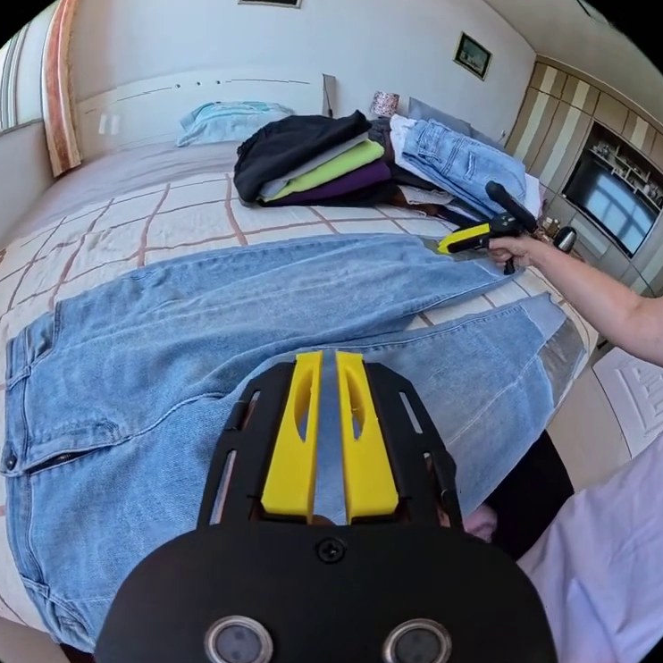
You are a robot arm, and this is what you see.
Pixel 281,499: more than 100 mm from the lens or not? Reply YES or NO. NO
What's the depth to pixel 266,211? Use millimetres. 550 mm
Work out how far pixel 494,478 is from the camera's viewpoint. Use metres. 0.253 m
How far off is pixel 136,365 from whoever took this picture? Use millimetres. 213 mm
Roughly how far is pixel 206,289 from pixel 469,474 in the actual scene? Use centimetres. 41.9 cm
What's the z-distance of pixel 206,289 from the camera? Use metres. 0.331 m
